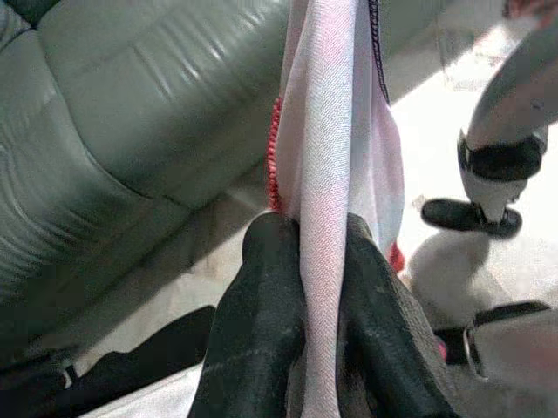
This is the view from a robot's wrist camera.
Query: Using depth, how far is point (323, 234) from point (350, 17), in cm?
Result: 3.9
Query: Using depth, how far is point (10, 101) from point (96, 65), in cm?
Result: 18.1
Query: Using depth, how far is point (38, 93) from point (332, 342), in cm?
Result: 75.9
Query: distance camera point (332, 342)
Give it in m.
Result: 0.061
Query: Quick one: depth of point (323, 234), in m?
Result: 0.063
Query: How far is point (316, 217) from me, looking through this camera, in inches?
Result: 2.5
